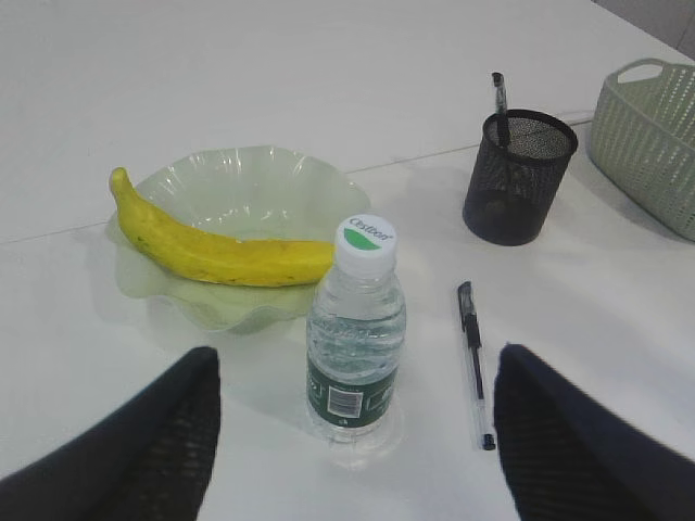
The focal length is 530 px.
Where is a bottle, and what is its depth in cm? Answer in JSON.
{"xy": [355, 320], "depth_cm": 29.2}
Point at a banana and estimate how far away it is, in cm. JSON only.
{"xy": [197, 254], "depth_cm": 44.7}
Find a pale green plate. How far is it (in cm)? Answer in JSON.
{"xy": [254, 192], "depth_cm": 53.0}
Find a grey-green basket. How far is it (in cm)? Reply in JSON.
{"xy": [643, 129], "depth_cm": 54.4}
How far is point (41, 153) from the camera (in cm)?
59.5
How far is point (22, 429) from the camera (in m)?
0.369
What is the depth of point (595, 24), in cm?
95.2
